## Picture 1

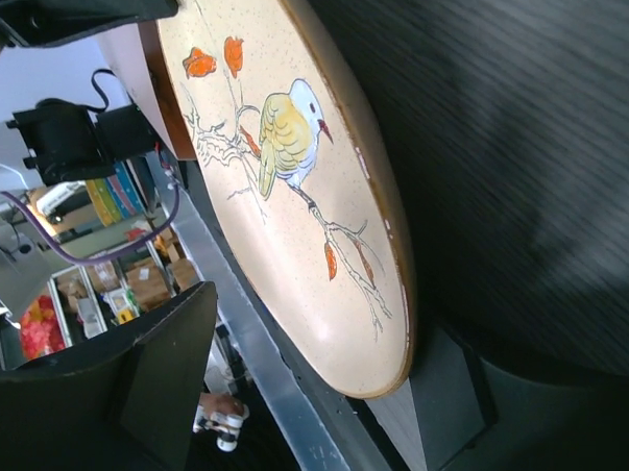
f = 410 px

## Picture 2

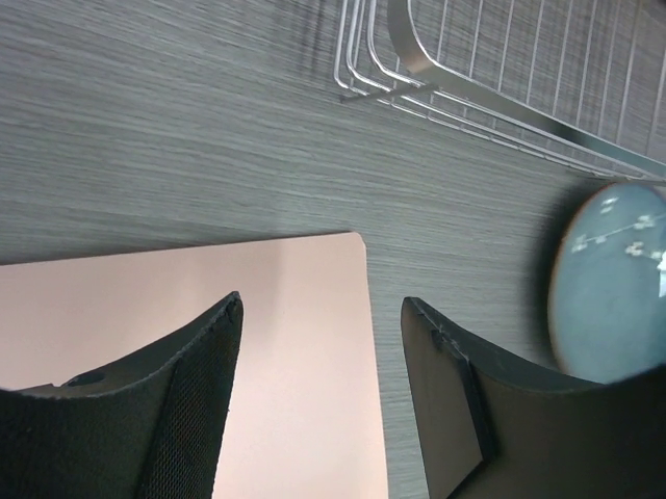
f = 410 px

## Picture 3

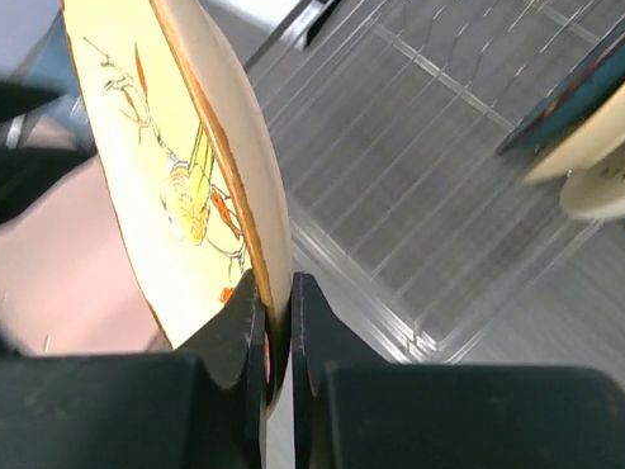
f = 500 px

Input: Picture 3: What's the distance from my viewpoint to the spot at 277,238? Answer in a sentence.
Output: The z-distance from the camera to the spot at 277,238 is 0.113m.
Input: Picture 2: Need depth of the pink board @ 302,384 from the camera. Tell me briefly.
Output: The pink board @ 302,384 is at a depth of 0.257m.
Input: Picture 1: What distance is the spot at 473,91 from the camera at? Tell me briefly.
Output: The spot at 473,91 is at a depth of 0.092m.
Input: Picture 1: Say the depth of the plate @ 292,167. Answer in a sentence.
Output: From where the picture was taken, the plate @ 292,167 is about 0.173m away.
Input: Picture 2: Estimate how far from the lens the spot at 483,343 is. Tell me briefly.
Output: The spot at 483,343 is at a depth of 0.097m.
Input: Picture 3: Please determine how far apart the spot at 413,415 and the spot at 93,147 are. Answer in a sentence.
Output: The segment joining the spot at 413,415 and the spot at 93,147 has a length of 0.337m.
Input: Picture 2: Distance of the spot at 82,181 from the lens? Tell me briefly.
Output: The spot at 82,181 is at a depth of 0.204m.
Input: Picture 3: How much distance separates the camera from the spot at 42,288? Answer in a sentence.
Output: From where the picture was taken, the spot at 42,288 is about 0.582m away.
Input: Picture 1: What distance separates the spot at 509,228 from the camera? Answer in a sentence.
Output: The distance between the lens and the spot at 509,228 is 0.099m.
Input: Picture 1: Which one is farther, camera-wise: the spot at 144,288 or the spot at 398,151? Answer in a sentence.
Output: Of the spot at 144,288 and the spot at 398,151, the more remote from the camera is the spot at 144,288.
